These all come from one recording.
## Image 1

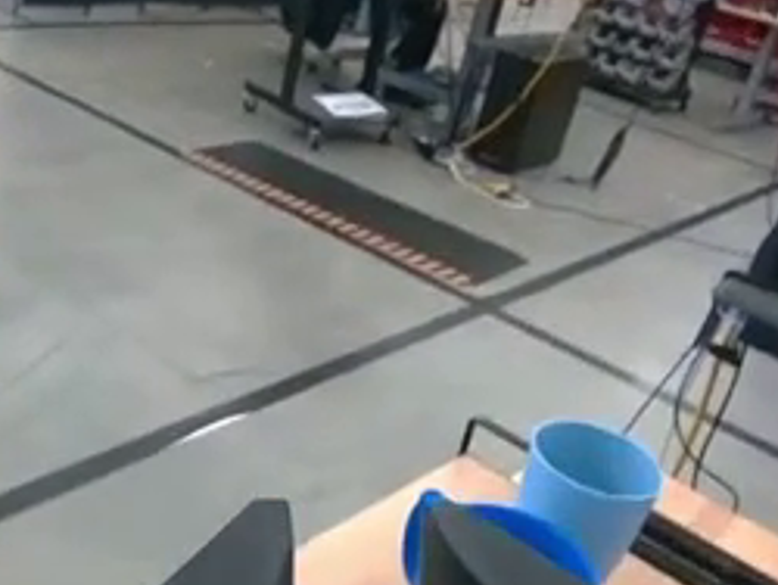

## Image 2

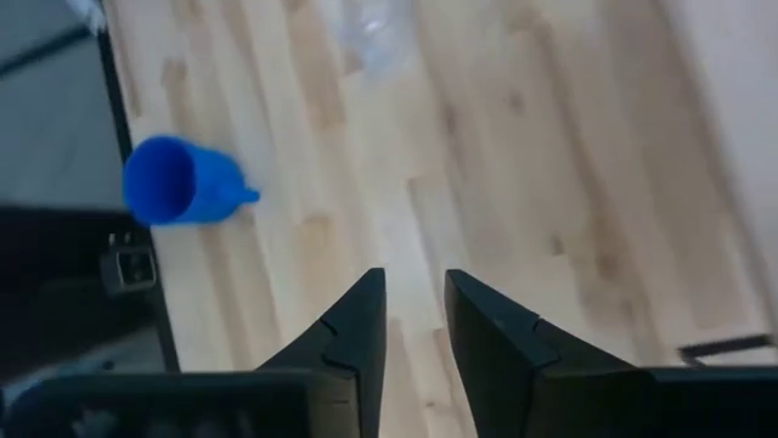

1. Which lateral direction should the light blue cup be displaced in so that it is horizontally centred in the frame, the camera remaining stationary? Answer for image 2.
right
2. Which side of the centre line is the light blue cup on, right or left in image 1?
right
